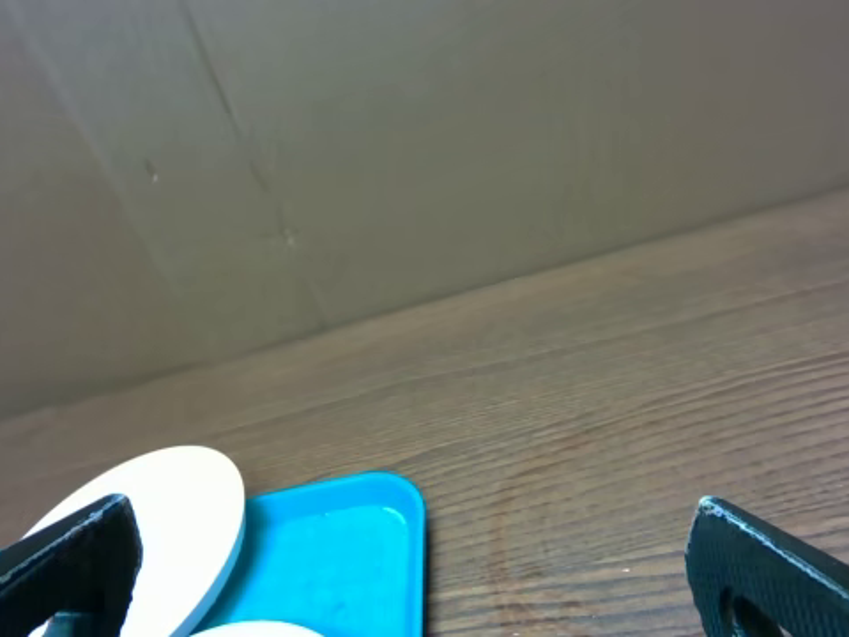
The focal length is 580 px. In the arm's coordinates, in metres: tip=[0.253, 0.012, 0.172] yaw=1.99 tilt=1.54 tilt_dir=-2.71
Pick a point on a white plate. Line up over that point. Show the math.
White plate: at (161, 505)
Where the gripper would land: below the picture
Gap right in the picture ≈ -0.250 m
Gap up in the picture ≈ 0.246 m
Picture right, in the arm's axes = (cos(yaw), sin(yaw)) = (cos(1.99), sin(1.99)) = (-0.407, 0.913)
Picture up, in the arm's axes = (-sin(yaw), cos(yaw)) = (-0.913, -0.407)
Move = gap right × picture right + gap up × picture up = -0.250 × (-0.407, 0.913) + 0.246 × (-0.913, -0.407) = (-0.123, -0.328) m
Target = tip + move = (0.253, 0.012) + (-0.123, -0.328) = (0.130, -0.316) m
Length of the move = √((-0.123)² + (-0.328)²) = 0.350 m
Lined up before moving (within 0.02 m)? 0.350 ≥ 0.02, so no
